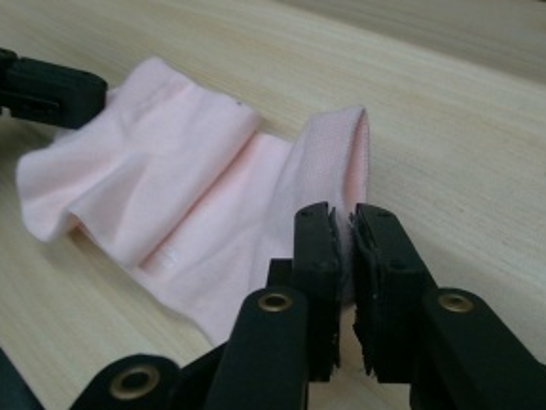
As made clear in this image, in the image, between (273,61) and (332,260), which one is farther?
(273,61)

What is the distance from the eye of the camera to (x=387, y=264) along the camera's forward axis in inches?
2.91

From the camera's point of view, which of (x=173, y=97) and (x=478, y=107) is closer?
(x=478, y=107)

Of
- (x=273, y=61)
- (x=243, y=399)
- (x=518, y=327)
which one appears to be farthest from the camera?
(x=273, y=61)

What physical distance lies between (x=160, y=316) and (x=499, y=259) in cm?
13.0

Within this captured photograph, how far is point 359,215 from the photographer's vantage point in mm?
97

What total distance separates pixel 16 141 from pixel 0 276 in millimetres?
86

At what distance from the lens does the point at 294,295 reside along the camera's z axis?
0.237 ft

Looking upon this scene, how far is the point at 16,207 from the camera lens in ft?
0.738

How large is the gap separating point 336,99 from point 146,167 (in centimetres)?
9.0

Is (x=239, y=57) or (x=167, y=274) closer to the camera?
(x=167, y=274)

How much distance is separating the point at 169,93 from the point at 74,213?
69 millimetres

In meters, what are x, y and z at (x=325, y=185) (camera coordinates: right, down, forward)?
(0.014, -0.005, 0.107)

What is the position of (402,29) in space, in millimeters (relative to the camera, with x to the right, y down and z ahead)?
(62, -84, 193)

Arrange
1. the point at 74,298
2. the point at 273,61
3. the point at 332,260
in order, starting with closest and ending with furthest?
the point at 332,260 → the point at 74,298 → the point at 273,61

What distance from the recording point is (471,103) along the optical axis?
164 mm

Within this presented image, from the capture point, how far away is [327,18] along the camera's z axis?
21.4 cm

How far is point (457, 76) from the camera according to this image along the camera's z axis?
0.563 ft

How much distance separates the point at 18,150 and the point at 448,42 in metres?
0.237

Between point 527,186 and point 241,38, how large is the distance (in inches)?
6.42

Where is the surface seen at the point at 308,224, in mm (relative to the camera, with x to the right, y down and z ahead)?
(8, 4, 91)

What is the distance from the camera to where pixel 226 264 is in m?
0.159

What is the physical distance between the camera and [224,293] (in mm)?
154
